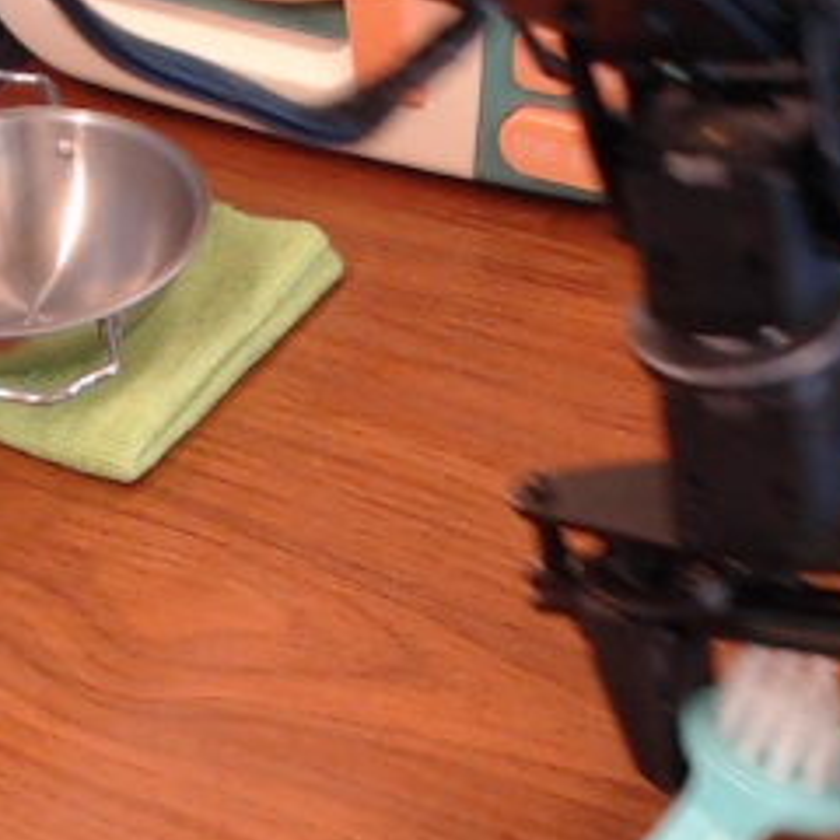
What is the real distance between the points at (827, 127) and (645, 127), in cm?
4.6
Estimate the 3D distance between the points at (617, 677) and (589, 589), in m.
0.019
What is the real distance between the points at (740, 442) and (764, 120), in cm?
5.6
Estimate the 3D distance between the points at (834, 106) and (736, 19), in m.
0.037
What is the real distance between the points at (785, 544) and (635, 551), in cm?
3.9
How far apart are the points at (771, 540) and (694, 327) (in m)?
0.045
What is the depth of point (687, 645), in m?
0.433
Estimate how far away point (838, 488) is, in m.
0.384
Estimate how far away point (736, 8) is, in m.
0.292
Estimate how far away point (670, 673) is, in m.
0.422
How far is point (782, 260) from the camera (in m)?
0.344
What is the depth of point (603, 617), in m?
0.411
